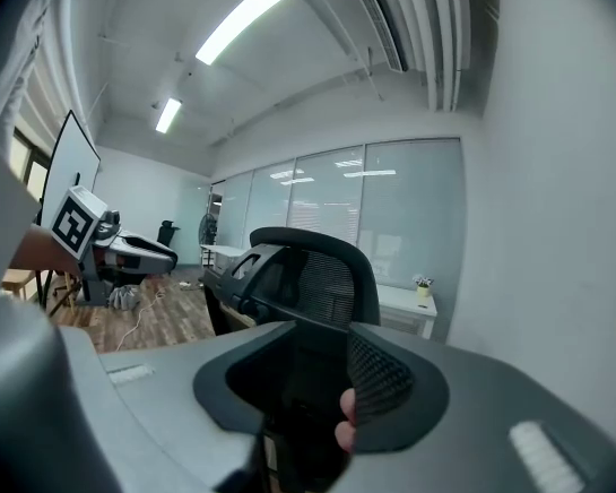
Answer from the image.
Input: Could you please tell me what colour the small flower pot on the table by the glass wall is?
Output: The small flower pot is yellow.
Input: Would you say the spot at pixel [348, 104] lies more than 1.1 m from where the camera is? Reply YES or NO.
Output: YES.
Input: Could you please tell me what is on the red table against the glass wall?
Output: The table against the glass wall is actually white, and it has a small potted plant on it.
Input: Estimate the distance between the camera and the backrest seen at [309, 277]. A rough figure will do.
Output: 0.3 m.
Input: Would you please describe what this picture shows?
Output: The picture shows a wide-angle view of an office-like room with a mesh-backed chair in front of a gripper, a glass partition wall, white tables, a wood-look floor, and a person's arm near a device with a black and white square marker on the left.
